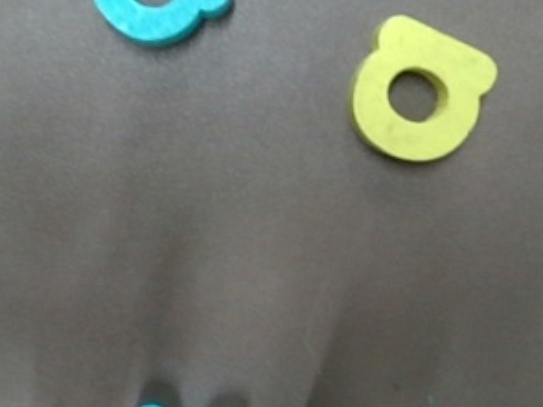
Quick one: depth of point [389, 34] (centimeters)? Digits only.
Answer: 13.8
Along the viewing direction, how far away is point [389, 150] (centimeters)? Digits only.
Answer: 14.0
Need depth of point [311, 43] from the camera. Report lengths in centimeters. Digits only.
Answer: 14.3
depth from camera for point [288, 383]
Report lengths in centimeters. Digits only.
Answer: 15.1
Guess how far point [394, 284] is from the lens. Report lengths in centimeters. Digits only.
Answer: 15.0
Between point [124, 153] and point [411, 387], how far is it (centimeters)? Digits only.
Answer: 7.8
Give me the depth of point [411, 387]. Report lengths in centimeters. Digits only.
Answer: 15.3
